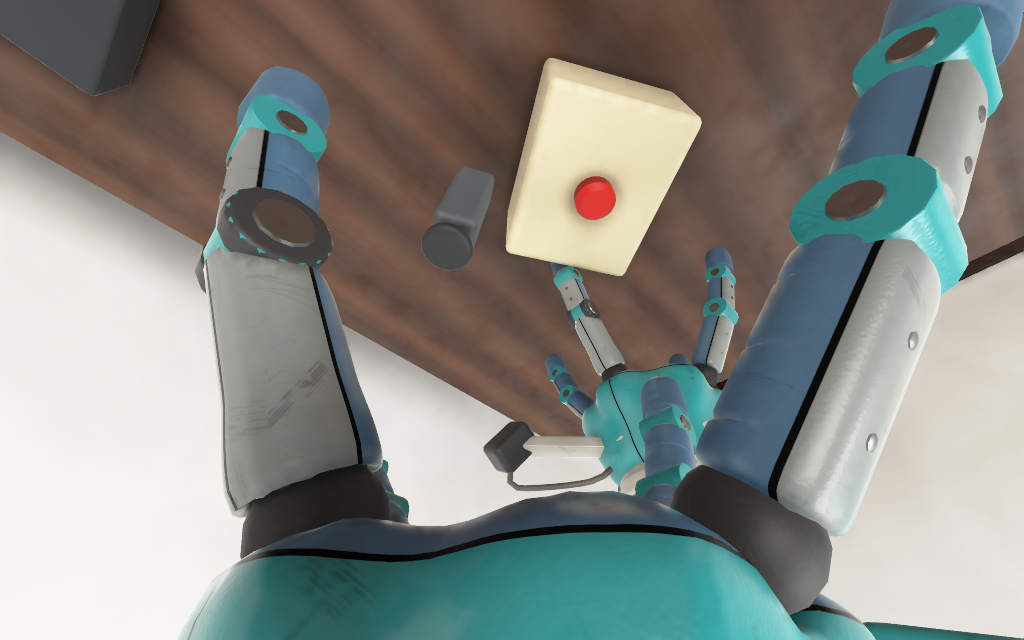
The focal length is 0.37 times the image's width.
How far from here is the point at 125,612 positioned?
0.951 feet

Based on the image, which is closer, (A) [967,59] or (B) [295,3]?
(A) [967,59]

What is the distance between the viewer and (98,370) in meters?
0.35

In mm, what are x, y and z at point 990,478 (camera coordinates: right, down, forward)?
(1194, 395, 1010)

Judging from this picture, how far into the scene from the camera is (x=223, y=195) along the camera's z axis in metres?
0.06

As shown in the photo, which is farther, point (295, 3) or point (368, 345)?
point (368, 345)

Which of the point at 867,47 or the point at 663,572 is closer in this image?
the point at 663,572

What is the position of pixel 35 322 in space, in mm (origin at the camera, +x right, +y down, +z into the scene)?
(-400, 2, 340)

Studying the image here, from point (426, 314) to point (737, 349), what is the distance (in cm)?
29.3

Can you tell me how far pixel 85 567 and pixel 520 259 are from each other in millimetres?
384

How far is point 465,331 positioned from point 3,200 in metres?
0.44

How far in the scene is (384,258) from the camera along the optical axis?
323 millimetres

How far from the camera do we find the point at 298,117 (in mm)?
78

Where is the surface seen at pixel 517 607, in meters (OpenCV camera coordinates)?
(0.000, 0.020, 0.028)

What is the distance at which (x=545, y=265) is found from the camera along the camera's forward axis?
32.4cm

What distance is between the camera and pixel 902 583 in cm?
102.6

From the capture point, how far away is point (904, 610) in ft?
3.28

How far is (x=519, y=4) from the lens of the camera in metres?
0.21

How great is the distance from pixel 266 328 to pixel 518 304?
11.97 inches

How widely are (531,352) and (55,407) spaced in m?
0.39

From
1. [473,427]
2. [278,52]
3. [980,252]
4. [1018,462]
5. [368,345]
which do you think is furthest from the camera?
[1018,462]

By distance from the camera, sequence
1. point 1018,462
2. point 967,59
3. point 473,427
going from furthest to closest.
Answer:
point 1018,462
point 473,427
point 967,59

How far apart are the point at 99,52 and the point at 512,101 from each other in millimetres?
214
